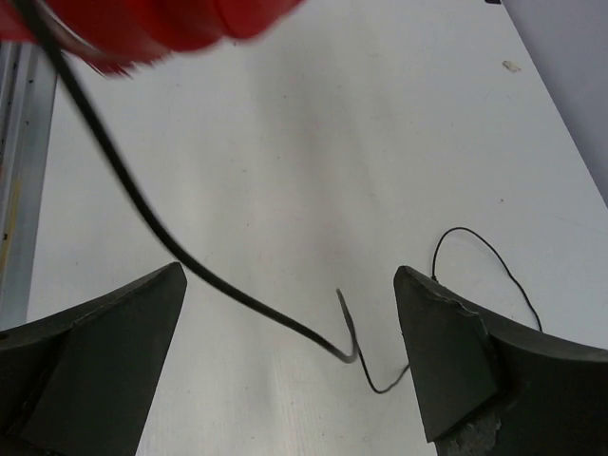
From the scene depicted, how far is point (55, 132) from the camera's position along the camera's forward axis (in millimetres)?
395

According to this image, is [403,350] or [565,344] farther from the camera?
[403,350]

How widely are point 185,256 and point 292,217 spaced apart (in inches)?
4.69

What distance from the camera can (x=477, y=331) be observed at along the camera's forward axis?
8.5 cm

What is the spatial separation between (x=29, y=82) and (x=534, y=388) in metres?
0.554

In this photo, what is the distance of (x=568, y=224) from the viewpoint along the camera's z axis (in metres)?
0.482

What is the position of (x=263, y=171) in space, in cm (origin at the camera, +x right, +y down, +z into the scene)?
(-4.7, -7.1, 42.6)

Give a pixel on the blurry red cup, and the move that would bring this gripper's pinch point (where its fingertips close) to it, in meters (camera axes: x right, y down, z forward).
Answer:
(143, 23), offset (-0.028, -0.062, -0.070)

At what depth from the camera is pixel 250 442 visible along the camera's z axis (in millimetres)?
315

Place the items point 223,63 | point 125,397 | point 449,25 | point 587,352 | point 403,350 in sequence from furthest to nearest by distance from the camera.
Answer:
point 449,25 > point 223,63 > point 403,350 > point 125,397 > point 587,352

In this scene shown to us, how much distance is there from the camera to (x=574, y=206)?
0.496 metres

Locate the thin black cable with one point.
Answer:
(149, 218)

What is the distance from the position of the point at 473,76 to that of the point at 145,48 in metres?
0.599

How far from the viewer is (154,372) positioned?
0.123 metres

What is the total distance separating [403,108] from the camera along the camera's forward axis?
1.671ft

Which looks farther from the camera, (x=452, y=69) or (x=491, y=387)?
(x=452, y=69)

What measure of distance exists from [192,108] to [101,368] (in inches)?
15.97

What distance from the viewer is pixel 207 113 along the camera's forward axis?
17.45 inches

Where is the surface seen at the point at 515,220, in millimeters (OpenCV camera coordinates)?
(267, -16, 467)
